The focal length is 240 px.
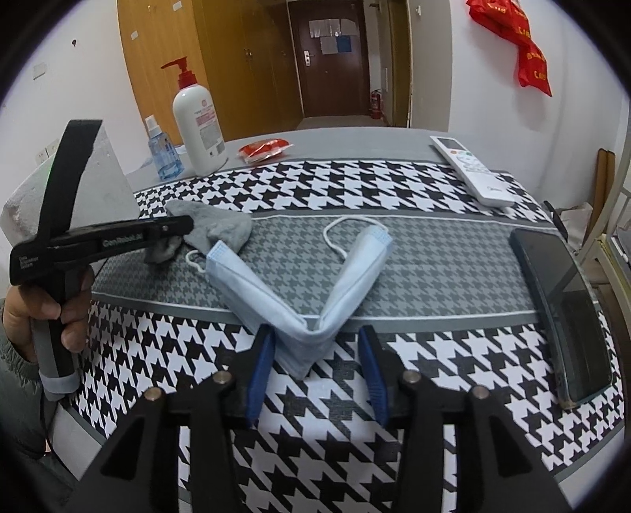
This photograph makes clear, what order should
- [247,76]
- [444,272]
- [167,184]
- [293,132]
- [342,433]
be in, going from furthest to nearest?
[247,76] > [293,132] > [167,184] > [444,272] > [342,433]

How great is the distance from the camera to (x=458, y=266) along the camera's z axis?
16.3 cm

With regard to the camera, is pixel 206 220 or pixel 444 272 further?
pixel 206 220

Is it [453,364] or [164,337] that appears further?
[164,337]

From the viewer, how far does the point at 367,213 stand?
21.6 cm

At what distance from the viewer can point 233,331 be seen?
15.0cm

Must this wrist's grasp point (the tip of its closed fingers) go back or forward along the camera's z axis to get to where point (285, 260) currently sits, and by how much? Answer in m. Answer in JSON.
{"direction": "forward", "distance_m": 0.057}

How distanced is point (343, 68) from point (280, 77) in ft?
3.820

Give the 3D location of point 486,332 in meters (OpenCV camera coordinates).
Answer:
(0.111, 0.041, 0.125)

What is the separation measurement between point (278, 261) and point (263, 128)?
2113mm

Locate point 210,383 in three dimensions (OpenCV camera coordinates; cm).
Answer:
(-3.7, 4.1, 7.3)

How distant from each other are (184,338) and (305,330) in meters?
0.098

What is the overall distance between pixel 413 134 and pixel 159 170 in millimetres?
470

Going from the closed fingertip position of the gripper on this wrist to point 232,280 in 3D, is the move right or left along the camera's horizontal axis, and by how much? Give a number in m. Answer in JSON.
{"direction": "left", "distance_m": 0.047}

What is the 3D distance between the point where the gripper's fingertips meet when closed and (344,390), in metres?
0.034

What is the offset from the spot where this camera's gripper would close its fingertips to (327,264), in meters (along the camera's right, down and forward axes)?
(0.008, -0.039, 0.050)

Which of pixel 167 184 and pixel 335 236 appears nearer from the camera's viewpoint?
pixel 335 236

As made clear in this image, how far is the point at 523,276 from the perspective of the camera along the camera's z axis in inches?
5.79

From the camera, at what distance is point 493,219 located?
195 millimetres

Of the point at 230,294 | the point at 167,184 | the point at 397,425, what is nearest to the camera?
the point at 397,425

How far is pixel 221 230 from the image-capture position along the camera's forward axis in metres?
0.192

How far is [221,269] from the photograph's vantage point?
13.1cm

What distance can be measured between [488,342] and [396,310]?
0.222 feet

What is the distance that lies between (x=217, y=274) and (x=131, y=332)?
0.369 ft

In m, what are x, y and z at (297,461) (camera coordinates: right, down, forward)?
(-0.009, 0.098, 0.094)

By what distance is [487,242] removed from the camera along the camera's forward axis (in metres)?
0.177

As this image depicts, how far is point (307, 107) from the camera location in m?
3.145
